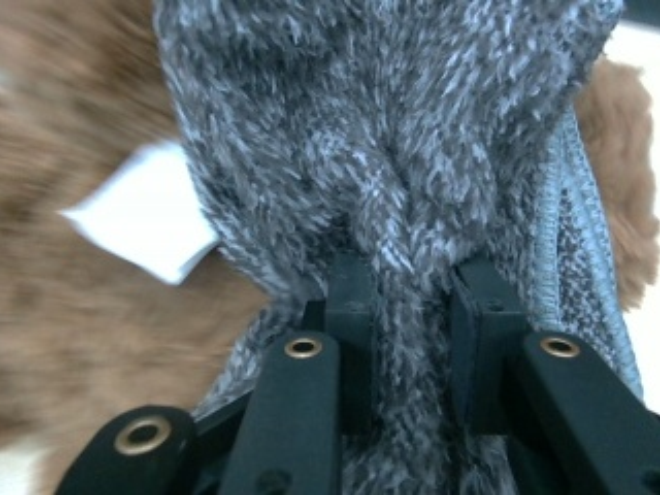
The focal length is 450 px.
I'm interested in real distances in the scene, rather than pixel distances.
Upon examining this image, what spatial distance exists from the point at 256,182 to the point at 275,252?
1.6 cm

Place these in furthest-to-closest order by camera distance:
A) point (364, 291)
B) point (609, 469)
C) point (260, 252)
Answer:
point (260, 252), point (364, 291), point (609, 469)

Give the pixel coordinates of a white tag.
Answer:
(141, 221)

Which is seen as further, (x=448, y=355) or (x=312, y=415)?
(x=448, y=355)

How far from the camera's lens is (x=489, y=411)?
0.254 ft

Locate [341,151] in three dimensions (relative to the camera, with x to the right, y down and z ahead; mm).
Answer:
(3, -20, 96)

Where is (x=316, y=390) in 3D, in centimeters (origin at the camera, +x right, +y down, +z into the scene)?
(-0.2, 2.0, 6.1)

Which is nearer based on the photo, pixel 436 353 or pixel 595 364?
pixel 595 364

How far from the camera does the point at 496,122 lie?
9.0cm

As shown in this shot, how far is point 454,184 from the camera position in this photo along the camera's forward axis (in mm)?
88

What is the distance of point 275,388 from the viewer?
0.205 feet

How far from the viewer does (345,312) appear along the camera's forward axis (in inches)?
2.97

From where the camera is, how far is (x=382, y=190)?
0.09m

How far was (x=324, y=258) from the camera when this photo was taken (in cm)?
10.1

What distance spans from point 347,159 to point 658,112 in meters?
0.31

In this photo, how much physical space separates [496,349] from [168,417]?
0.05m

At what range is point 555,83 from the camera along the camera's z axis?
8.7cm
